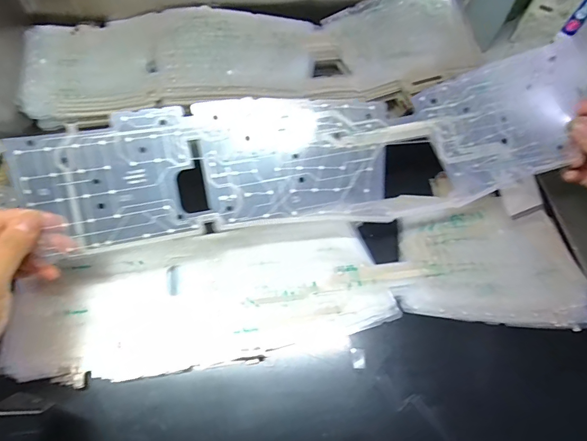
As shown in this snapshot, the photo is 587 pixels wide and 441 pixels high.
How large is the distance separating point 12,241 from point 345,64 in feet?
1.12

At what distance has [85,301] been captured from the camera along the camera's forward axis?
29.5 centimetres

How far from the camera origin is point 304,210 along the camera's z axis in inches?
12.16

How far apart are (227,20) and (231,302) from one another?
0.989ft

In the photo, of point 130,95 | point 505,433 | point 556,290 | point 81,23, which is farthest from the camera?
point 81,23

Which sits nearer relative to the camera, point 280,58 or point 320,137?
point 320,137

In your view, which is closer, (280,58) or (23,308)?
(23,308)

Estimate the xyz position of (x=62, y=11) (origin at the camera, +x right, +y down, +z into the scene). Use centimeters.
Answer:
(-24.8, -22.4, 39.2)

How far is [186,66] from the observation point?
37.7 cm

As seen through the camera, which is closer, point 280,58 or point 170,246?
point 170,246

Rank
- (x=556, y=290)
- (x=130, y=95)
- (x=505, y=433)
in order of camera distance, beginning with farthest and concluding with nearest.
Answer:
(x=130, y=95) → (x=556, y=290) → (x=505, y=433)

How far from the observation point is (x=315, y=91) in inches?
14.99

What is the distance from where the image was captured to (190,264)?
31.5 cm

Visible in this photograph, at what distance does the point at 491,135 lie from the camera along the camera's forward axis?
33.7 centimetres

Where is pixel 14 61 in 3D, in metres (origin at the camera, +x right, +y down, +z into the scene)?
(-0.266, -0.151, 0.345)

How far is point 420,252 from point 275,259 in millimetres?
125

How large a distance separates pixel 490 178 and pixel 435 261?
0.274 feet

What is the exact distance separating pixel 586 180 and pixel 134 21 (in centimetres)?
47.9

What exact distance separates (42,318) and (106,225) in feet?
0.31

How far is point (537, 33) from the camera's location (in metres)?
0.46

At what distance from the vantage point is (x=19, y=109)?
34.6 centimetres

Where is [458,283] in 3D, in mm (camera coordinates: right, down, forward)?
(134, 52, 324)

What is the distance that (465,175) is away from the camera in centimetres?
33.3
